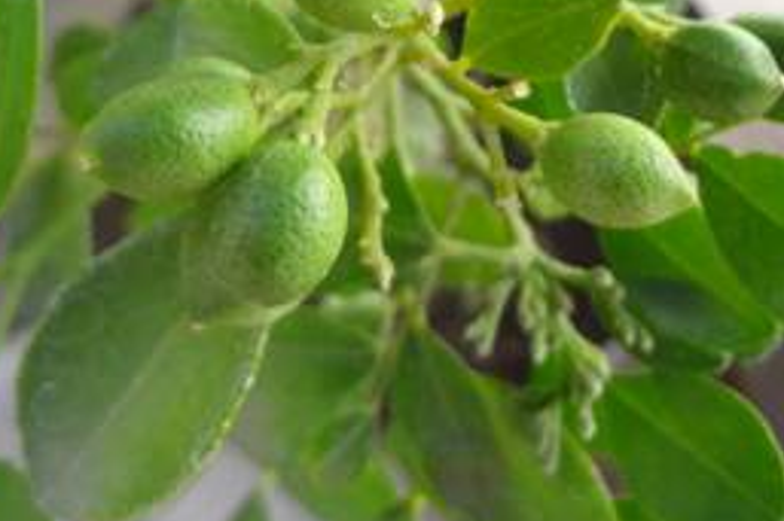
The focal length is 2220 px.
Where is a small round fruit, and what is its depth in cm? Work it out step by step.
Pixel: (266, 233)
Edge pixels: (199, 318), (327, 156)
Span in the image = √((327 - 199)² + (318 - 156)²) = 206 px
Actual span ≈ 1.6 cm
Distance = focal length · actual span / span in the image = 2220 · 1.6 / 206 = 17.2 cm
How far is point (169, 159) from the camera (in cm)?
16.9
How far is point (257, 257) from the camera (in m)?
0.168
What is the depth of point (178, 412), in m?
0.194
